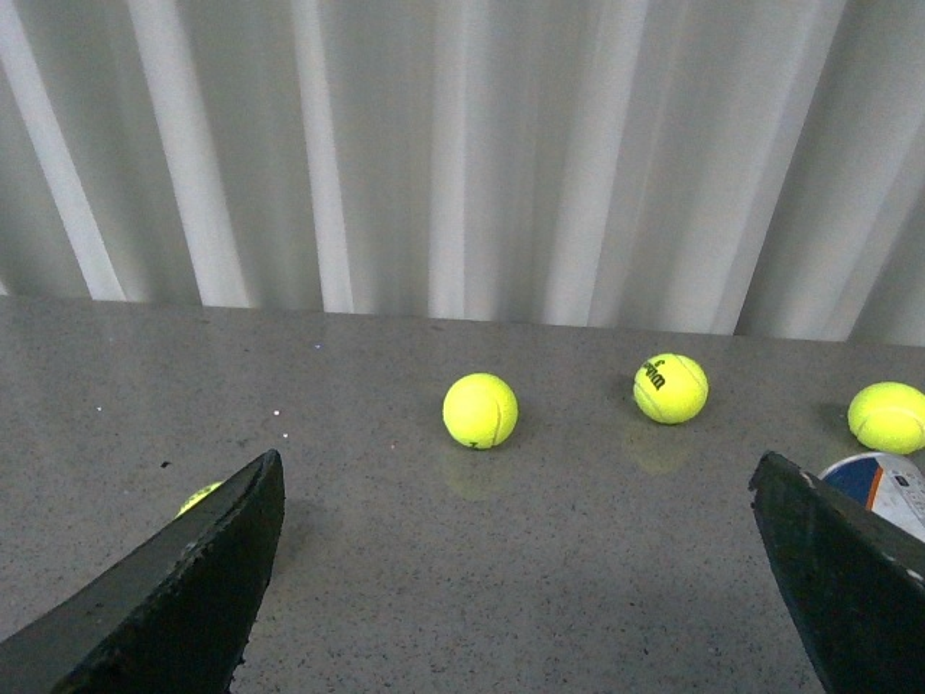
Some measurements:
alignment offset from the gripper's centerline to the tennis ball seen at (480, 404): right: 0.8 centimeters, down: 21.5 centimeters
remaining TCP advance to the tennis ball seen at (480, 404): 33.2 centimeters
